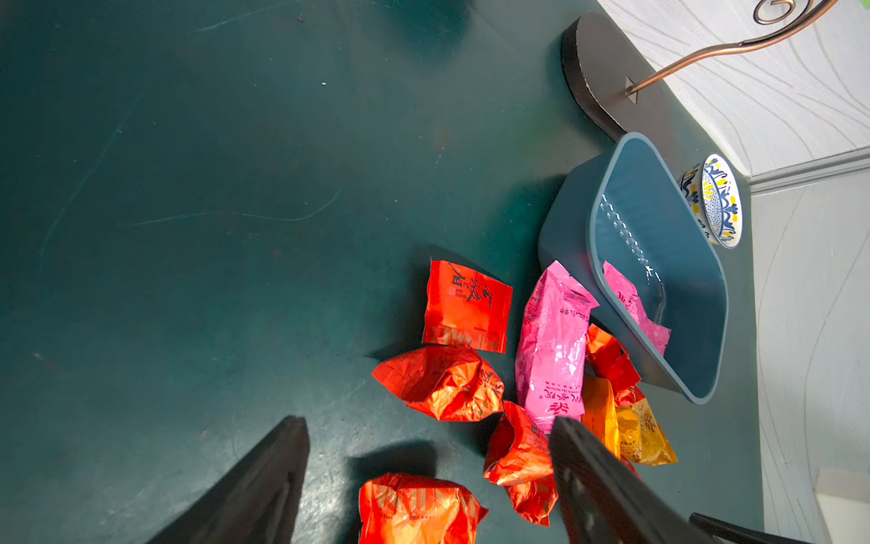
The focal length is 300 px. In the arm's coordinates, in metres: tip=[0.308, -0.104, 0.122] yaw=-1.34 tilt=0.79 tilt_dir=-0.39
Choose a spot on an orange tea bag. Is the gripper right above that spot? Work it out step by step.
Orange tea bag: pixel (445, 382)
Spot straight below the gripper: (340, 375)
Error right in the image ~ 0.049 m
Error up in the image ~ -0.001 m
Image right, in the arm's axes = (cos(yaw), sin(yaw)) = (cos(-1.34), sin(-1.34)) = (0.229, -0.973)
Image up, in the arm's axes = (-sin(yaw), cos(yaw)) = (0.973, 0.229)
Move = error right * image right + error up * image up = 0.049 * (0.229, -0.973) + (-0.001) * (0.973, 0.229) = (0.010, -0.048) m
New position = tip + move = (0.308, -0.104) + (0.010, -0.048) = (0.318, -0.152) m
Distance to move = sqrt(0.010**2 + (-0.048)**2) = 0.049 m
Lined up (within 0.02 m)? 0.049 >= 0.02, so no
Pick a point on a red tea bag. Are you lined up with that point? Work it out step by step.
Red tea bag: pixel (518, 461)
Spot straight below the gripper: (340, 375)
Error right in the image ~ 0.106 m
Error up in the image ~ -0.054 m
Image right, in the arm's axes = (cos(yaw), sin(yaw)) = (cos(-1.34), sin(-1.34)) = (0.229, -0.973)
Image up, in the arm's axes = (-sin(yaw), cos(yaw)) = (0.973, 0.229)
Move = error right * image right + error up * image up = 0.106 * (0.229, -0.973) + (-0.054) * (0.973, 0.229) = (-0.028, -0.116) m
New position = tip + move = (0.308, -0.104) + (-0.028, -0.116) = (0.280, -0.220) m
Distance to move = sqrt((-0.028)**2 + (-0.116)**2) = 0.119 m
Lined up (within 0.02 m)? 0.119 >= 0.02, so no
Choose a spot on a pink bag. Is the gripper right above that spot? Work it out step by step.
Pink bag: pixel (551, 354)
Spot straight below the gripper: (340, 375)
Error right in the image ~ 0.143 m
Error up in the image ~ 0.009 m
Image right, in the arm's axes = (cos(yaw), sin(yaw)) = (cos(-1.34), sin(-1.34)) = (0.229, -0.973)
Image up, in the arm's axes = (-sin(yaw), cos(yaw)) = (0.973, 0.229)
Move = error right * image right + error up * image up = 0.143 * (0.229, -0.973) + 0.009 * (0.973, 0.229) = (0.042, -0.137) m
New position = tip + move = (0.308, -0.104) + (0.042, -0.137) = (0.350, -0.241) m
Distance to move = sqrt(0.042**2 + (-0.137)**2) = 0.143 m
Lined up (within 0.02 m)? 0.143 >= 0.02, so no
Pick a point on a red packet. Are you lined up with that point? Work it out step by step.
Red packet: pixel (469, 299)
Spot straight below the gripper: (340, 375)
Error right in the image ~ 0.086 m
Error up in the image ~ 0.047 m
Image right, in the arm's axes = (cos(yaw), sin(yaw)) = (cos(-1.34), sin(-1.34)) = (0.229, -0.973)
Image up, in the arm's axes = (-sin(yaw), cos(yaw)) = (0.973, 0.229)
Move = error right * image right + error up * image up = 0.086 * (0.229, -0.973) + 0.047 * (0.973, 0.229) = (0.065, -0.073) m
New position = tip + move = (0.308, -0.104) + (0.065, -0.073) = (0.373, -0.177) m
Distance to move = sqrt(0.065**2 + (-0.073)**2) = 0.098 m
Lined up (within 0.02 m)? 0.098 >= 0.02, so no
